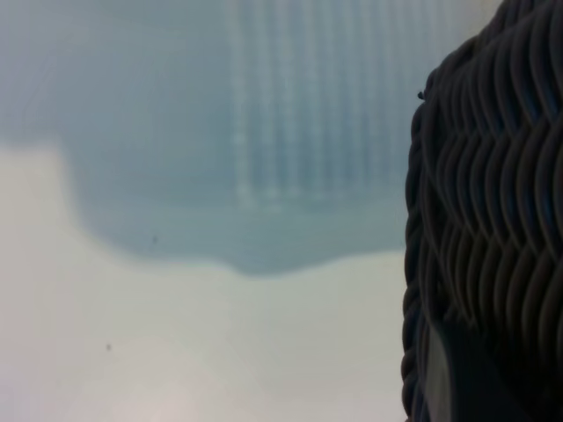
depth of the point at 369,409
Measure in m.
Approximately 0.329 m
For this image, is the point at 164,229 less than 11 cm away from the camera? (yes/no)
No
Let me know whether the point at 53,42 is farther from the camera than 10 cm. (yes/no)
Yes
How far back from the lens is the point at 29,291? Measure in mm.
Approximately 218 mm
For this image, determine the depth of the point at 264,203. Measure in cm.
Approximately 27.2 cm
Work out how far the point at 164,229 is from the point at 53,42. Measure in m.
Approximately 0.104 m
